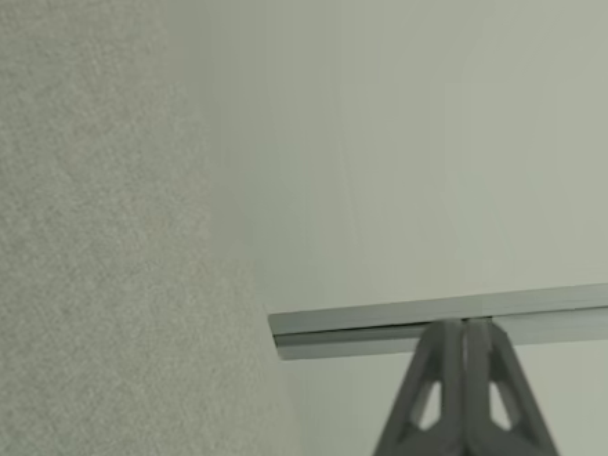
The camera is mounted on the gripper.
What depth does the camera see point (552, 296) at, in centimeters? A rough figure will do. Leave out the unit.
71

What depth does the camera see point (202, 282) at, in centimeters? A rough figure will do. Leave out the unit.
37

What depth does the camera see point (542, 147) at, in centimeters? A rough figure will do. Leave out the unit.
66

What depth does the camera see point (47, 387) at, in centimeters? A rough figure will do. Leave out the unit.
25

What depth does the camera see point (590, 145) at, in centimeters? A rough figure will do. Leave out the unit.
65

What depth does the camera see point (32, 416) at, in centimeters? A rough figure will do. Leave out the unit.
24

